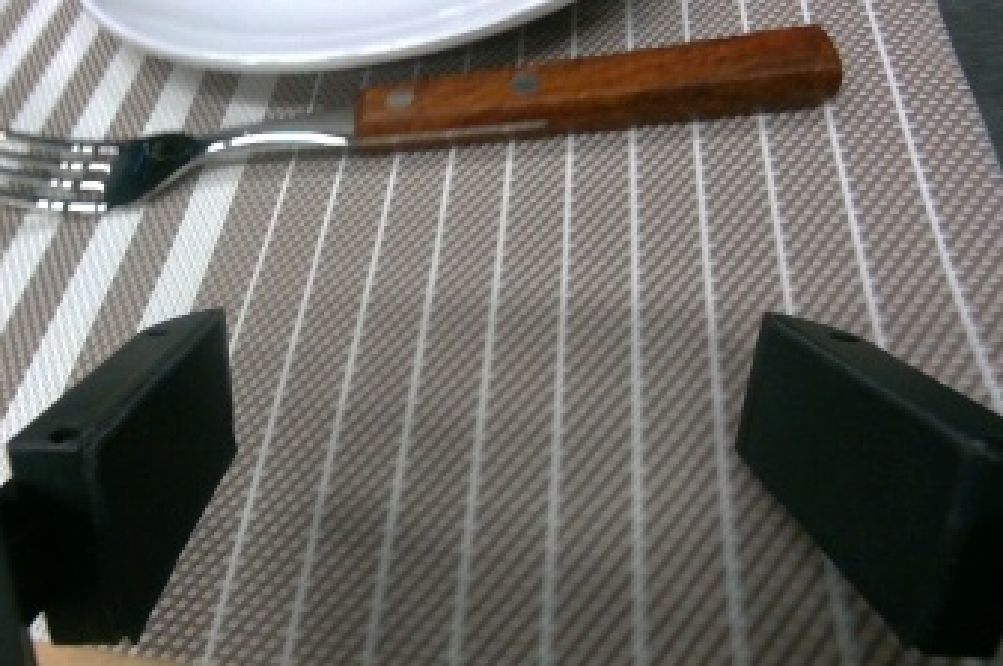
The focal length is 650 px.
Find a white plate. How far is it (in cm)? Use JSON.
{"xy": [248, 16], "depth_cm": 17.7}
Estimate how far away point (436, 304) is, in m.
0.124
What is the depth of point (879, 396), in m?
0.066
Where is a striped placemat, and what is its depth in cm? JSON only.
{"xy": [489, 512], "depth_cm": 10.3}
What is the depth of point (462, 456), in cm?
10.8
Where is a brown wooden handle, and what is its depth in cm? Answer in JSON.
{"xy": [763, 72], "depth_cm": 12.7}
